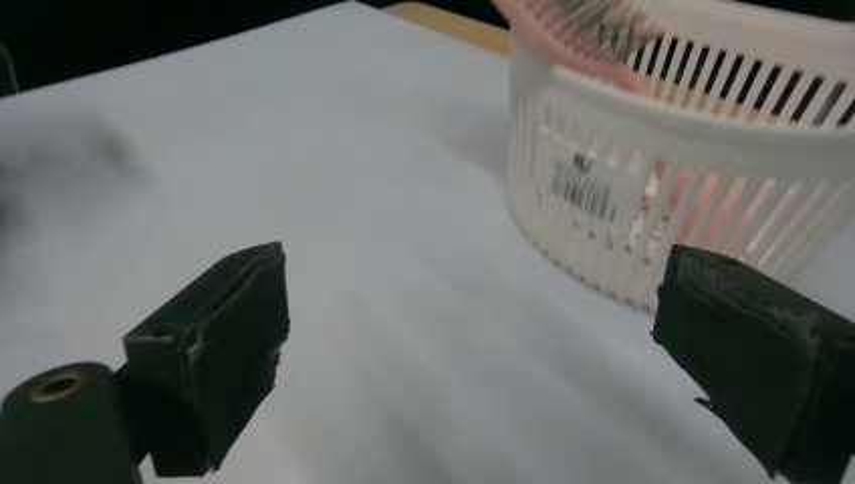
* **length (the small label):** 4.7 cm
